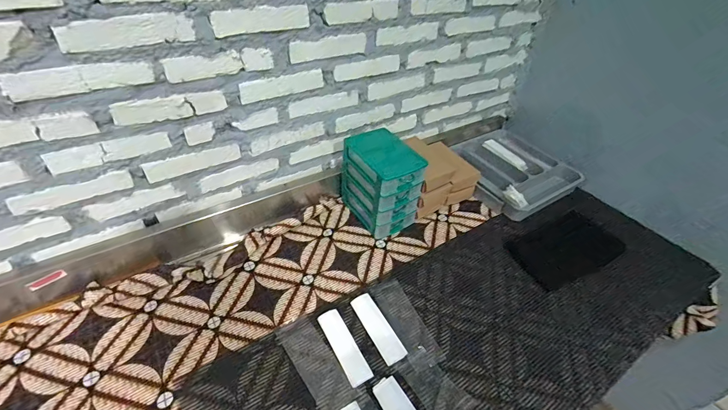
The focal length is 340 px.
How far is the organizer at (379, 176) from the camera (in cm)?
92.6
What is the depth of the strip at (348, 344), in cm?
68.1
